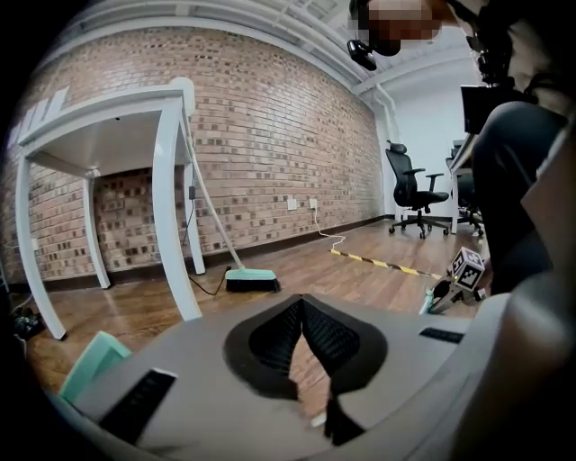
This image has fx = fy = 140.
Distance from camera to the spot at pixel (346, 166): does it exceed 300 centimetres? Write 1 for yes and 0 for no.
0
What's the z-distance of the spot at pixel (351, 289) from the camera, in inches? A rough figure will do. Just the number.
20
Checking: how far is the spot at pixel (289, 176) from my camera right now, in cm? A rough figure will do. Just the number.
110
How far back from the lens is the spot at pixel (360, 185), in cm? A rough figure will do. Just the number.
173
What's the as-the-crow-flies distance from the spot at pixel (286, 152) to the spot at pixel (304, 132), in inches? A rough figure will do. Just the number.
13
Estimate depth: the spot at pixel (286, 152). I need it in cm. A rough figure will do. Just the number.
106
